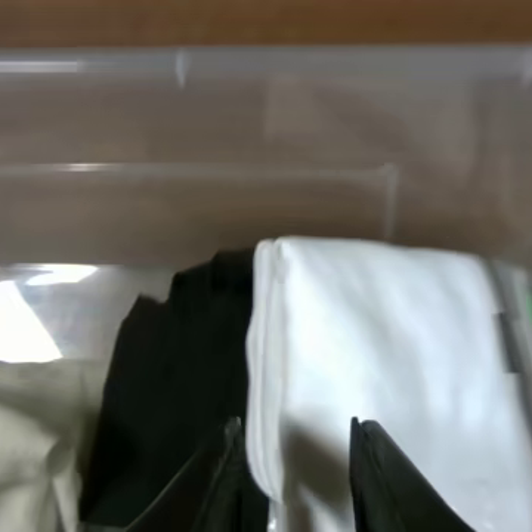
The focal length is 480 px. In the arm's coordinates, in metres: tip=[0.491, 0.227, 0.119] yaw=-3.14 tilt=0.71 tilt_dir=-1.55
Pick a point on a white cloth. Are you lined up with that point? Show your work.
White cloth: at (386, 355)
Going straight down, the gripper lands at: (311, 431)
Gap right in the picture ≈ 0.022 m
Gap up in the picture ≈ 0.021 m
Picture right, in the arm's axes = (cos(yaw), sin(yaw)) = (cos(-3.14), sin(-3.14)) = (-1.000, -0.002)
Picture up, in the arm's axes = (-sin(yaw), cos(yaw)) = (0.002, -1.000)
Move = gap right · picture right + gap up · picture up = 0.022 · (-1.000, -0.002) + 0.021 · (0.002, -1.000) = (-0.022, -0.021) m
Target = tip + move = (0.491, 0.227) + (-0.022, -0.021) = (0.469, 0.206) m
Distance to move = √((-0.022)² + (-0.021)²) = 0.030 m
Lined up (within 0.02 m)? 0.030 ≥ 0.02, so no
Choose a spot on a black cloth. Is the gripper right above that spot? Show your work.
Black cloth: at (173, 386)
Going straight down, the gripper lands at: (311, 431)
Gap right in the picture ≈ -0.046 m
Gap up in the picture ≈ 0.012 m
Picture right, in the arm's axes = (cos(yaw), sin(yaw)) = (cos(-3.14), sin(-3.14)) = (-1.000, -0.002)
Picture up, in the arm's axes = (-sin(yaw), cos(yaw)) = (0.002, -1.000)
Move = gap right · picture right + gap up · picture up = -0.046 · (-1.000, -0.002) + 0.012 · (0.002, -1.000) = (0.046, -0.012) m
Target = tip + move = (0.491, 0.227) + (0.046, -0.012) = (0.537, 0.215) m
Distance to move = √(0.046² + (-0.012)²) = 0.048 m
Lined up (within 0.02 m)? 0.048 ≥ 0.02, so no
